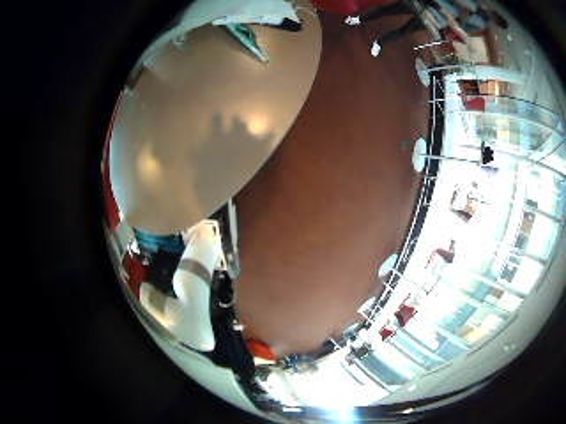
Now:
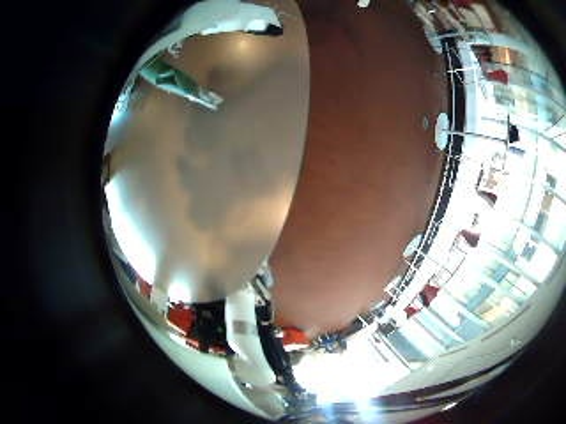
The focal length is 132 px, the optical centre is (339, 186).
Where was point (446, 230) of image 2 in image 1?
[422, 248]
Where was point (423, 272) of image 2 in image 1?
[399, 292]
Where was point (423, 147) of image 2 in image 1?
[401, 167]
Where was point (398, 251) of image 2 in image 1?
[373, 270]
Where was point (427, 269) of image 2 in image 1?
[402, 289]
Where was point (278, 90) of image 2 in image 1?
[298, 70]
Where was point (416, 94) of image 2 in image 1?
[398, 119]
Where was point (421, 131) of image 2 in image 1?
[400, 153]
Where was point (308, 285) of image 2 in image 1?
[277, 293]
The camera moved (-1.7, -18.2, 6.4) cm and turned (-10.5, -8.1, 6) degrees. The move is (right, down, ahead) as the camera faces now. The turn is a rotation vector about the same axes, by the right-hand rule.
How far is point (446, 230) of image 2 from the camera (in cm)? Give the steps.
Same point in image 1: (422, 248)
Lens distortion: too large to triangulate
Estimated depth ≈ 211.0 cm
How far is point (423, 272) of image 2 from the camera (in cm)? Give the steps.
Same point in image 1: (399, 292)
Lens distortion: too large to triangulate
Estimated depth ≈ 251.9 cm
